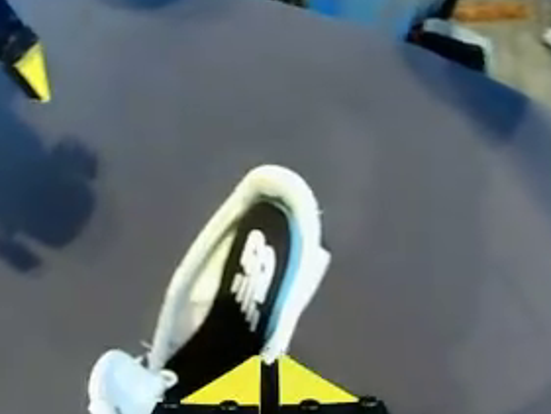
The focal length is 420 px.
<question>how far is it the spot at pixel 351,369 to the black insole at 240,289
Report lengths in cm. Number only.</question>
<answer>12.3</answer>
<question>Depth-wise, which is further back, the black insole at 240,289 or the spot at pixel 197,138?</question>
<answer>spot at pixel 197,138</answer>
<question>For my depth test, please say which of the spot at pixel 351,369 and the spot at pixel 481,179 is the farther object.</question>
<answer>spot at pixel 481,179</answer>
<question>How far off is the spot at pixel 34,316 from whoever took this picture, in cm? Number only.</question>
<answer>30.6</answer>
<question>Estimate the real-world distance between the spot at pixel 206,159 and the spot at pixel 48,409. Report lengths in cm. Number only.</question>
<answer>26.3</answer>
